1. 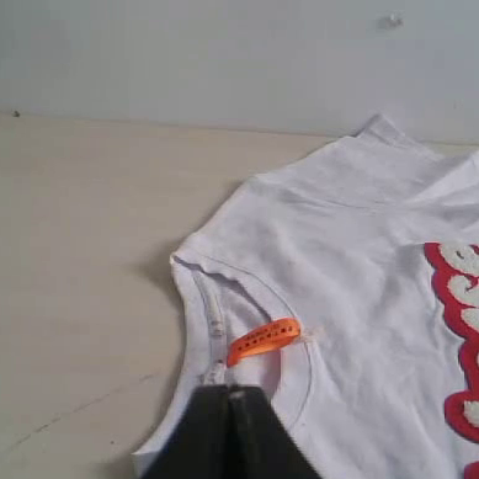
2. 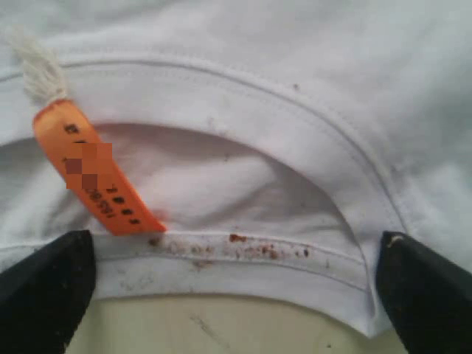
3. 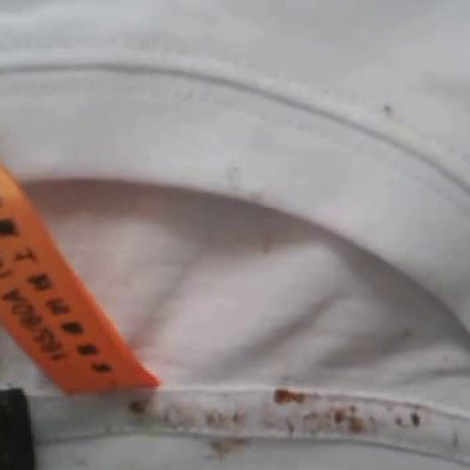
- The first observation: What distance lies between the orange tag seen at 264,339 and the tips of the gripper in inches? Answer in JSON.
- {"result_in": 9.9}
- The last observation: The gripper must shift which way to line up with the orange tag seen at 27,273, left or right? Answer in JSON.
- {"result": "left"}
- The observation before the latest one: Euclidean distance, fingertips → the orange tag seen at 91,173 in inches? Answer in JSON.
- {"result_in": 2.1}
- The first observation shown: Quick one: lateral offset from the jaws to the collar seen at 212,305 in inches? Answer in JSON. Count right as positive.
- {"right_in": -0.4}
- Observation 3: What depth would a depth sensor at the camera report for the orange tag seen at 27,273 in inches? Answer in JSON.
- {"result_in": 4.0}
